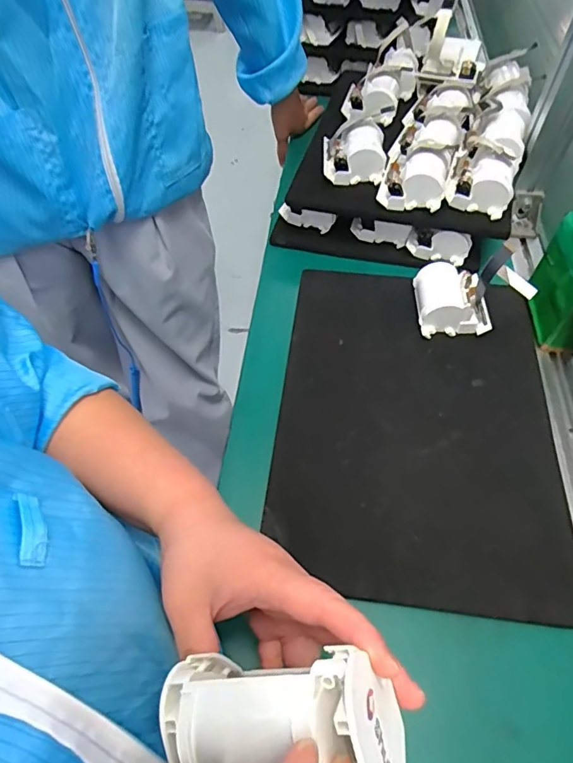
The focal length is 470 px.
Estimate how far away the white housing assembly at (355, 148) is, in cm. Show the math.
Edge pixels: (356, 121), (355, 185)
True size ≈ 7.5 cm
Size in the image = √((356 - 355)² + (185 - 121)²) = 64 px
Distance from the camera = focal length × true size / size in the image = 470 × 7.5 / 64 = 55.1 cm
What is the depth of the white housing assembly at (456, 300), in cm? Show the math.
Edge pixels: (415, 300), (484, 300)
True size ≈ 7.4 cm
Size in the image = 484 - 415 = 69 px
Distance from the camera = focal length × true size / size in the image = 470 × 7.4 / 69 = 50.4 cm
